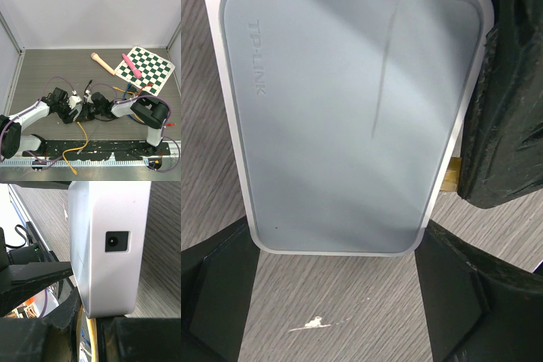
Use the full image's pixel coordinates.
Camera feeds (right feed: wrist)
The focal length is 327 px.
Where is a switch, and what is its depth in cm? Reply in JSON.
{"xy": [345, 127], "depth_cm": 9.9}
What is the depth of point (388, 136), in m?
0.101
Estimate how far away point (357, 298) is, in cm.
18.4
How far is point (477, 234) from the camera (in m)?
0.179
